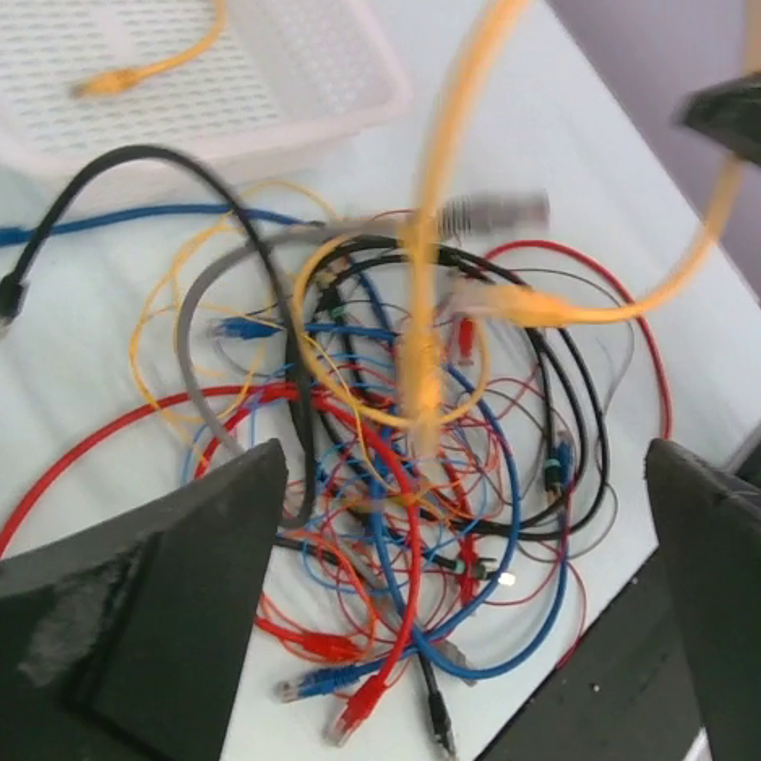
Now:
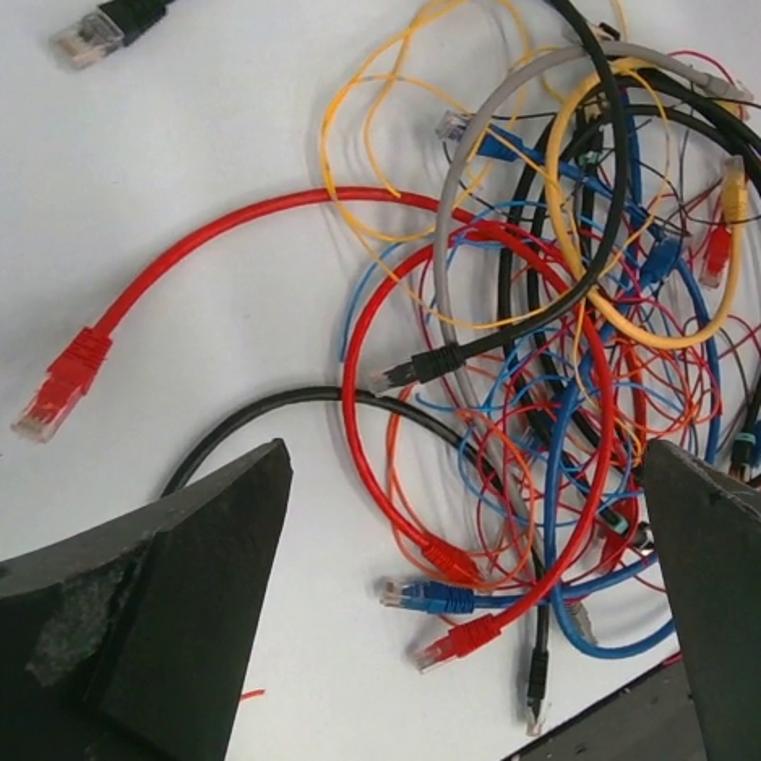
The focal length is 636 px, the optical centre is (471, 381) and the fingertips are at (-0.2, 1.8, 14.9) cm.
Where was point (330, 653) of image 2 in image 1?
[254, 759]
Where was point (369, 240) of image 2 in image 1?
[185, 431]
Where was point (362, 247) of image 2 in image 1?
[181, 437]
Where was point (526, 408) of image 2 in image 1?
[346, 506]
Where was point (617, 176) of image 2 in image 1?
[364, 316]
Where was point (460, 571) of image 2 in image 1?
[338, 651]
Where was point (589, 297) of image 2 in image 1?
[360, 411]
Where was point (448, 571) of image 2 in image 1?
[329, 655]
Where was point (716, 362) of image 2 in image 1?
[496, 418]
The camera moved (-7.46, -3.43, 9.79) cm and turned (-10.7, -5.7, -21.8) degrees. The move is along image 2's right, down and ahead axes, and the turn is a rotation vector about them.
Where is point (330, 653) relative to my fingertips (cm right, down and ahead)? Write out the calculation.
Match in image 1: (254, 759)
Lens distortion: small
With the camera's turn undone = (254, 759) rotated by (10.7, 5.7, 21.8) degrees = (245, 524)
Shift in y = 524 - 653 = -129 px
Pixels from centre = 524 - 381 = 143 px
Depth = (focal length × move down - pixels from centre × move ahead) / shift = (636 × (-3.43) - 143 × 9.79) / (-129) = (-2181.48 - 1399.97) / (-129) = -3581.45 / (-129) = 27.8 cm
Right of the camera = (x - centre x) × depth / focal length = (330 - 471) × 27.8 / 636 = -6.2 cm
Down from the camera = (y - centre y) × depth / focal length = (653 - 381) × 27.8 / 636 = 11.9 cm
Offset = (right, down, depth) - fingertips = (-6.2, 11.9, 27.8) - (-0.2, 1.8, 14.9) = (-6.0, 10.1, 12.9) cm
Between the fingers? no
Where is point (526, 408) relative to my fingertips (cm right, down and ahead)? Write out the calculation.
Match in image 1: (346, 506)
Lens distortion: small
With the camera's turn undone = (346, 506) rotated by (10.7, 5.7, 21.8) degrees = (396, 346)
Shift in x = 396 - 526 = -130 px
Pixels from centre = 396 - 471 = -75 px
Depth = (focal length × move right - pixels from centre × move ahead) / shift = (636 × (-7.46) - (-75) × 9.79) / (-130) = (-4744.56 - (-734.25)) / (-130) = -4010.31 / (-130) = 30.8 cm
Right of the camera = (x - centre x) × depth / focal length = (526 - 471) × 30.8 / 636 = 2.7 cm
Down from the camera = (y - centre y) × depth / focal length = (408 - 381) × 30.8 / 636 = 1.3 cm
Offset = (right, down, depth) - fingertips = (2.7, 1.3, 30.8) - (-0.2, 1.8, 14.9) = (2.9, -0.5, 15.9) cm
Between the fingers? no
